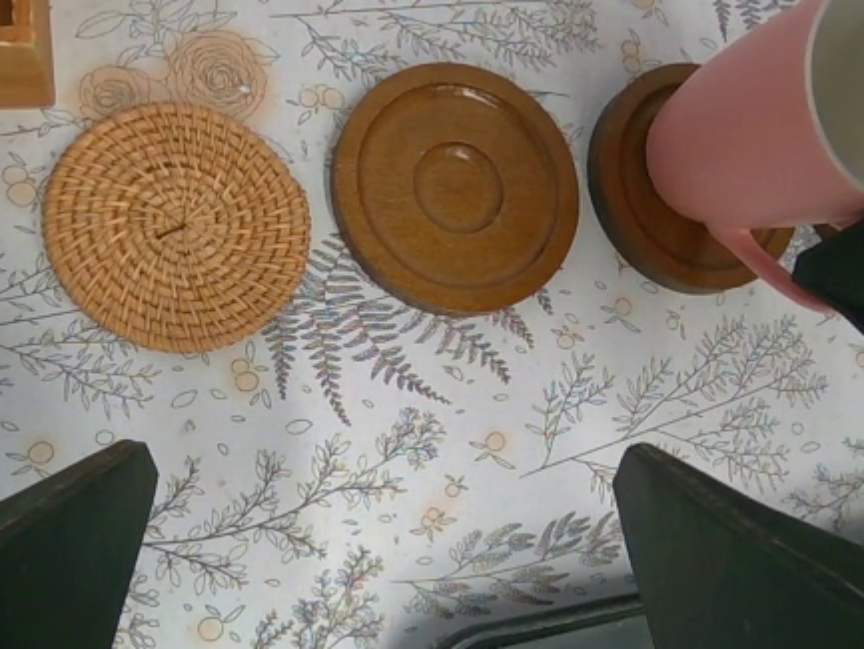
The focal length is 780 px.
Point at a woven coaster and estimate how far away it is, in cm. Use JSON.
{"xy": [172, 212], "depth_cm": 29.8}
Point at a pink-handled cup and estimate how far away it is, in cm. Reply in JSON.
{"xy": [825, 156], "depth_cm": 25.5}
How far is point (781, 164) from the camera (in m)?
0.274
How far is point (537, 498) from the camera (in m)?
0.330
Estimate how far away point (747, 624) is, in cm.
9.7
